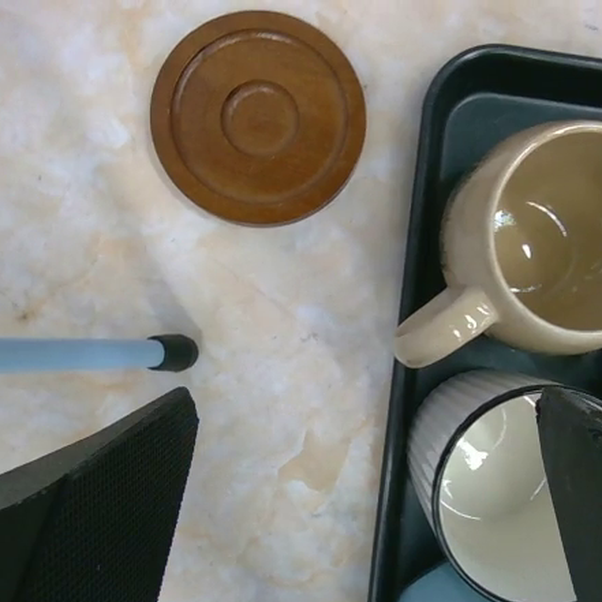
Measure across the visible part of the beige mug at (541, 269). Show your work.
Physical span ≈ 8.9 cm
Endpoints: (530, 128), (548, 353)
Apparent span = √((548 - 530)² + (353 - 128)²) = 226 px
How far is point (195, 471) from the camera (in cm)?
31.2
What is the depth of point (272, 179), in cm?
30.6
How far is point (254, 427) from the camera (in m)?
0.314
